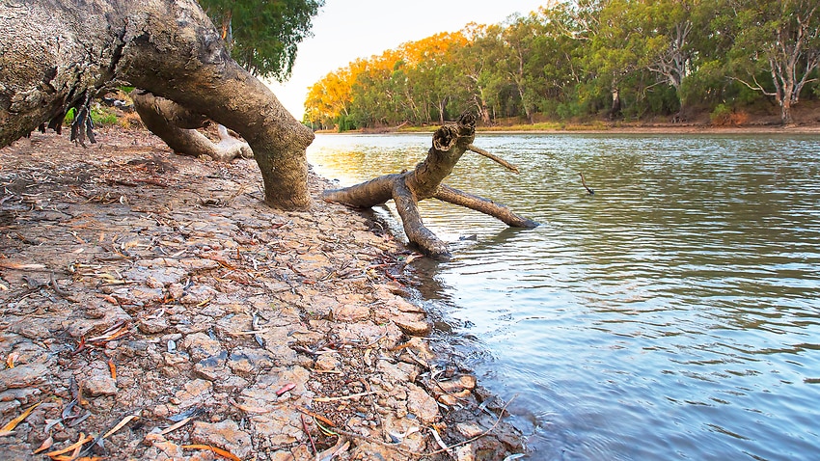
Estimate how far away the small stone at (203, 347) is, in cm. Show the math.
Opposite edges: (186, 352), (218, 341)
Real span ~ 18.8 cm
Span in pixels = sqrt((218 - 186)**2 + (352 - 341)**2) = 34 px
Focal length ~ 480 px
Depth = focal length * real span / span in pixels = 480 * 18.8 / 34 = 265.4 cm
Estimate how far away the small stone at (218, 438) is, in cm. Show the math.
Opposite edges: (192, 426), (252, 445)
Real span ~ 26.7 cm
Span in pixels = sqrt((252 - 192)**2 + (445 - 426)**2) = 63 px
Depth = focal length * real span / span in pixels = 480 * 26.7 / 63 = 203.4 cm
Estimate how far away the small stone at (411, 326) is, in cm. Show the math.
Opposite edges: (392, 321), (431, 327)
Real span ~ 30.1 cm
Span in pixels = sqrt((431 - 392)**2 + (327 - 321)**2) = 39 px
Depth = focal length * real span / span in pixels = 480 * 30.1 / 39 = 370.5 cm
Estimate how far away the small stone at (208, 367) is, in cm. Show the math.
Opposite edges: (193, 369), (227, 355)
Real span ~ 19.3 cm
Span in pixels = sqrt((227 - 193)**2 + (369 - 355)**2) = 37 px
Depth = focal length * real span / span in pixels = 480 * 19.3 / 37 = 250.4 cm
